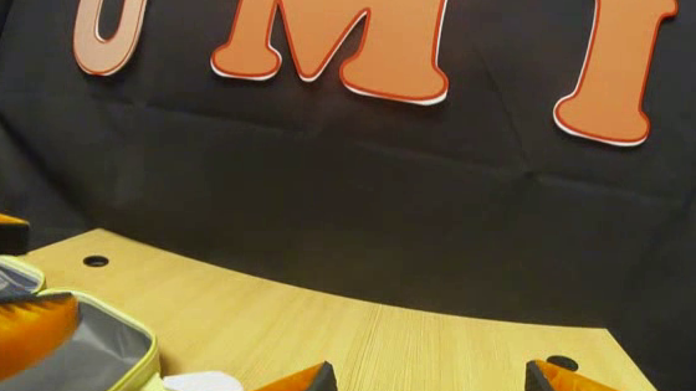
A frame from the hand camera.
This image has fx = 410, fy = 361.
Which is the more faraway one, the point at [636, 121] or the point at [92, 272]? The point at [92, 272]
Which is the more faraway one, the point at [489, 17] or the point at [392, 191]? The point at [392, 191]
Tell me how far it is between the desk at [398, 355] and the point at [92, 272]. Around 0.54 meters
